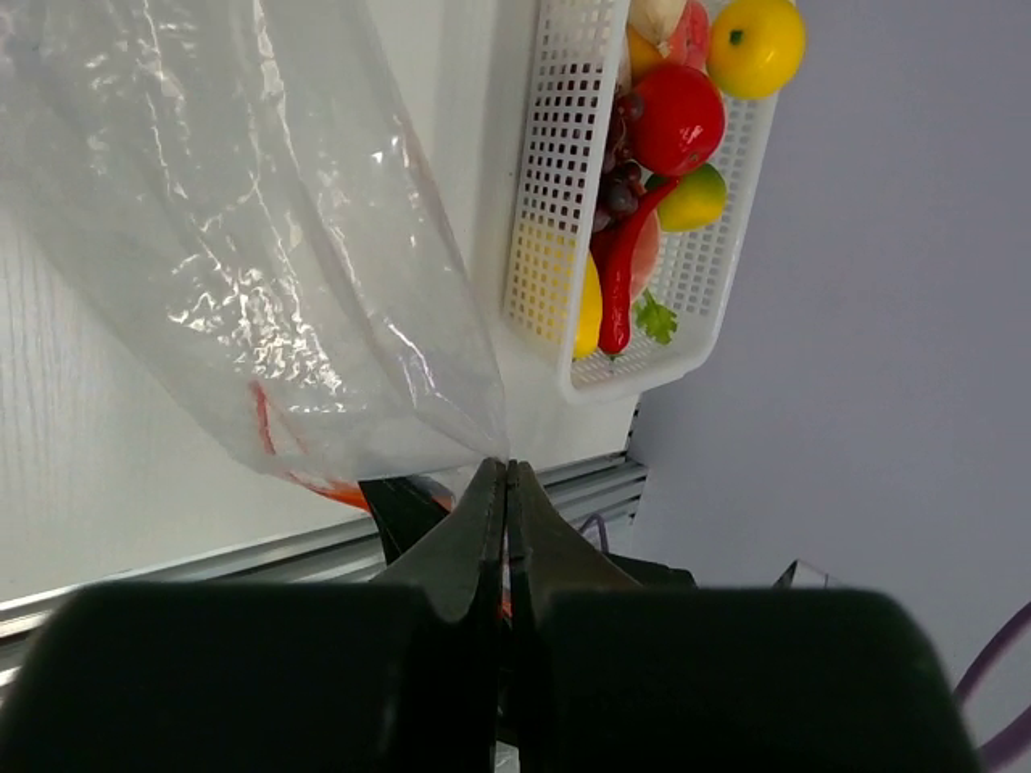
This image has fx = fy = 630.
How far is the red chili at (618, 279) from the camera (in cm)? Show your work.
Physical span: about 12.9 cm
Edge pixels: (599, 342), (645, 195)
Span in the image = sqrt((645 - 599)^2 + (342 - 195)^2) = 154 px
Distance = focal length * physical span / span in the image = 630 * 12.9 / 154 = 52.8 cm
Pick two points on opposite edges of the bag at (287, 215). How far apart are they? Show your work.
Physical span: about 21.9 cm
Edge pixels: (79, 290), (425, 166)
Span in the image = sqrt((425 - 79)^2 + (290 - 166)^2) = 368 px
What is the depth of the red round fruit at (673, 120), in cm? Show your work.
Physical span: about 6.6 cm
Edge pixels: (641, 114), (723, 131)
Span in the image = sqrt((723 - 641)^2 + (131 - 114)^2) = 84 px
Distance = focal length * physical span / span in the image = 630 * 6.6 / 84 = 49.5 cm
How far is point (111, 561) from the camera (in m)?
0.36
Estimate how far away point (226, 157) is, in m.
0.32
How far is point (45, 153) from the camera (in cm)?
28.0
